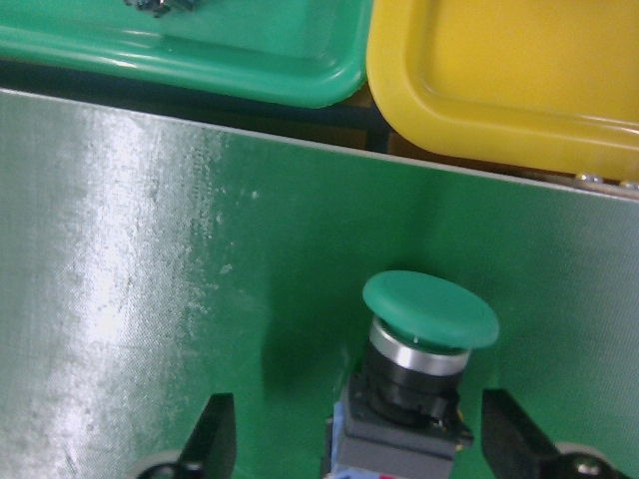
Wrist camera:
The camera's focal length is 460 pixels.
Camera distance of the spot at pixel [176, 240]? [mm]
It's about 150 millimetres away.
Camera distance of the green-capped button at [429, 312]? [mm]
It's about 128 millimetres away.
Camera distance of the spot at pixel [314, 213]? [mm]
It's about 146 millimetres away.
